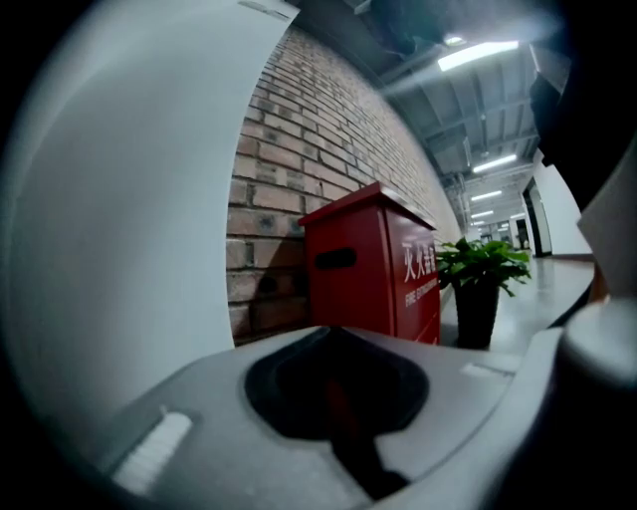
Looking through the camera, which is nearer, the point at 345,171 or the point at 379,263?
the point at 379,263

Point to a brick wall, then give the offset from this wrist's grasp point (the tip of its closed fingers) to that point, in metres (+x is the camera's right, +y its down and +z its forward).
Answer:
(327,130), offset (0.009, -0.494, 0.346)

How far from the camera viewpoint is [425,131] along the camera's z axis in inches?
75.48

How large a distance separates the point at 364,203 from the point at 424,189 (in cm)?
154.7

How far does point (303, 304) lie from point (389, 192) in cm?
26.8

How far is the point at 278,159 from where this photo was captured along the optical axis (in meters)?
0.321

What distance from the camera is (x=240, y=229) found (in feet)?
0.835

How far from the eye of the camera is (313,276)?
11.34 inches

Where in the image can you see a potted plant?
(481,283)

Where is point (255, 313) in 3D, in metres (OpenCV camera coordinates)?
(-0.124, 0.112, 0.249)

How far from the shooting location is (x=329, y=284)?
251 millimetres

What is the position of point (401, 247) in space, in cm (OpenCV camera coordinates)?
(11.6, -0.7, 20.7)

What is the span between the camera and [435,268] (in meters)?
0.343

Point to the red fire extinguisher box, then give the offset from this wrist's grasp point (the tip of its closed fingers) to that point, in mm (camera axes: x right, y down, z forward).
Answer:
[368, 268], offset (53, -32, 85)

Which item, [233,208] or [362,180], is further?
[362,180]

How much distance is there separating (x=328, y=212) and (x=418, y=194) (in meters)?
1.207

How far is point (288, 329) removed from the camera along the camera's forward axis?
0.281m

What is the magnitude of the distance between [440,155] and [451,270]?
297.9cm

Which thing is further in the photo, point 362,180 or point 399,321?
point 362,180

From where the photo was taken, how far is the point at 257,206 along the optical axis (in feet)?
0.919
